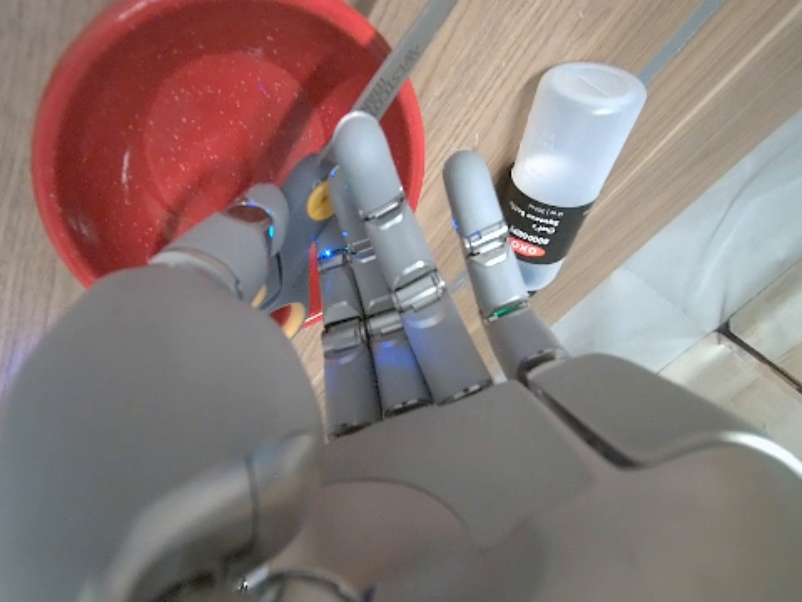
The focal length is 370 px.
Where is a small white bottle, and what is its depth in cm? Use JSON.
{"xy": [590, 94], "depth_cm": 21.6}
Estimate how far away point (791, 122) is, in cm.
41.3
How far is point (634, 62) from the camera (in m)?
0.264
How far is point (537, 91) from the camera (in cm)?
23.5
